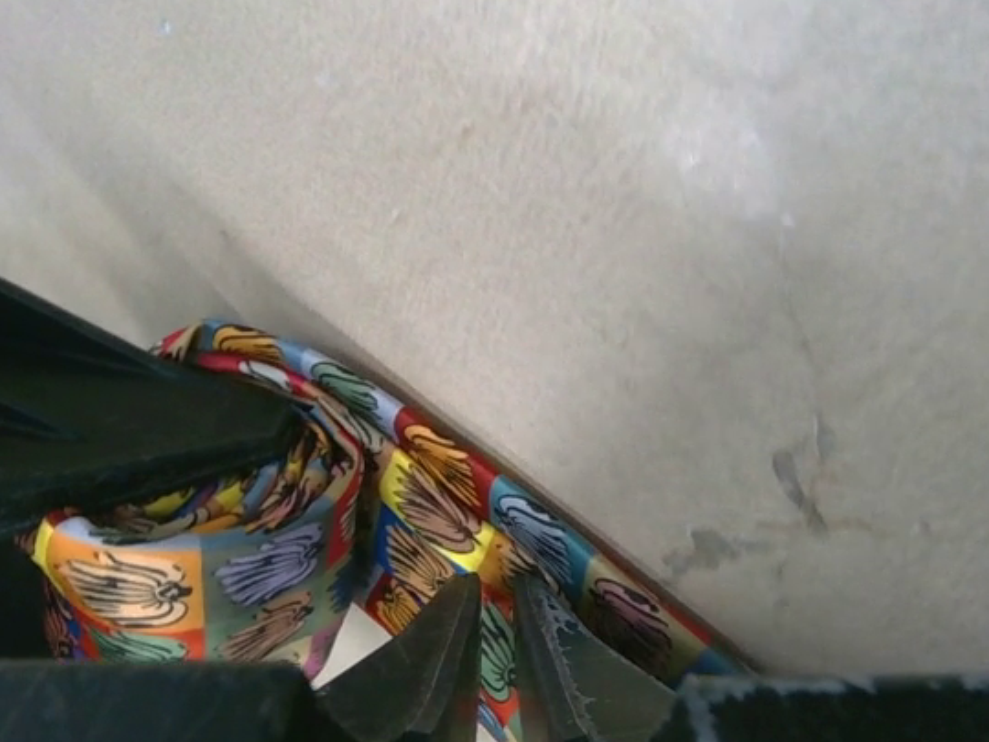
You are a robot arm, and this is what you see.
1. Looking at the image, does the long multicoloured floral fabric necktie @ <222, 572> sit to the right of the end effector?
No.
